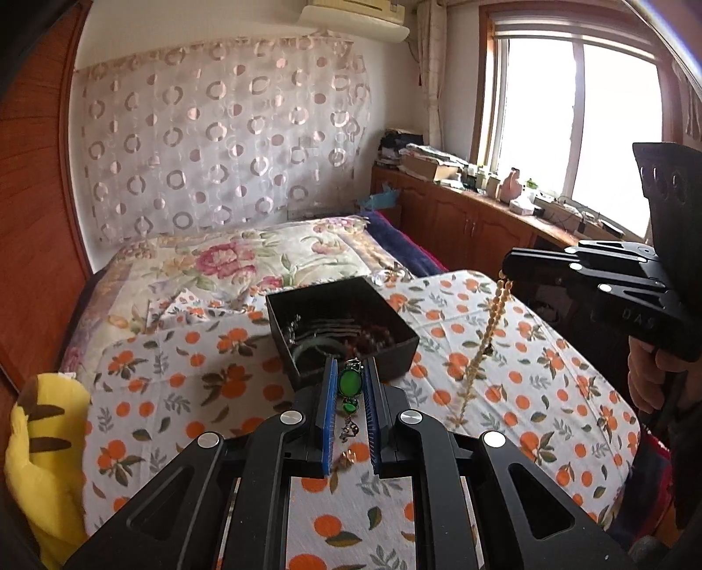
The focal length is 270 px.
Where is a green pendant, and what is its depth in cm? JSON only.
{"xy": [349, 380], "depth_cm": 11.2}
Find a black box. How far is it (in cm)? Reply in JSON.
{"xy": [337, 299], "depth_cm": 34.5}
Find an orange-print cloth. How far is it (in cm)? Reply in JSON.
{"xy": [166, 386], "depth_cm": 24.3}
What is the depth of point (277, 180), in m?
1.896
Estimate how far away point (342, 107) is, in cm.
174.2
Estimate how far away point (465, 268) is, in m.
1.576
